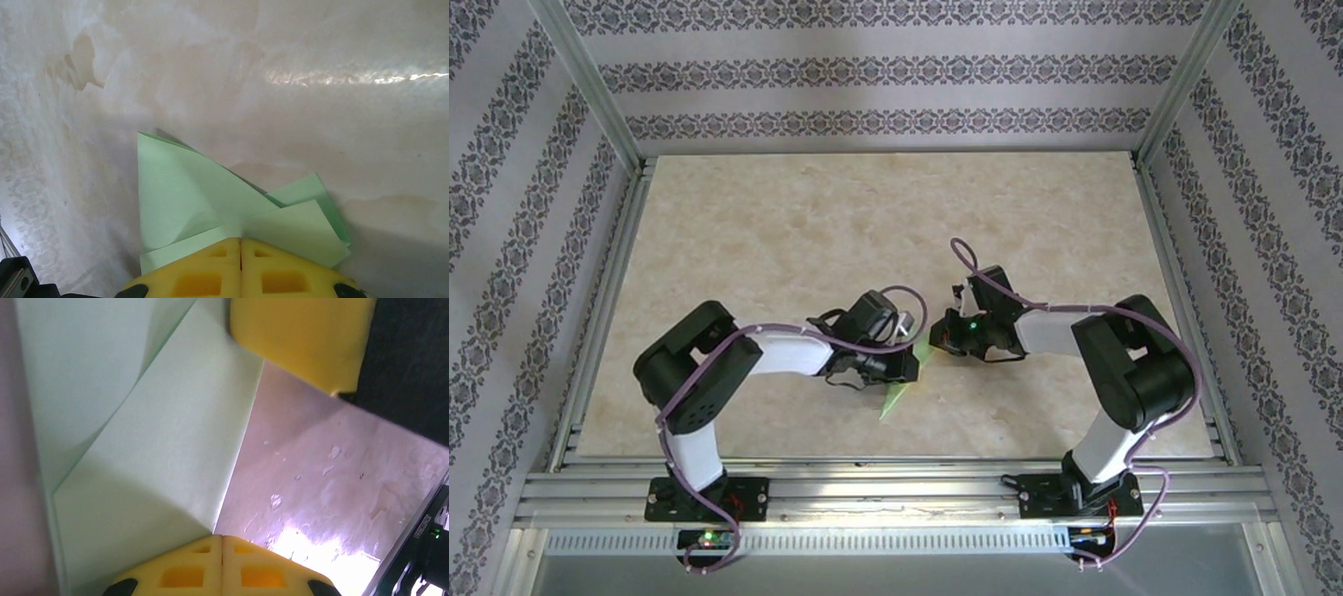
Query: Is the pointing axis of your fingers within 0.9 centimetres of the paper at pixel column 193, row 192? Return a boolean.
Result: False
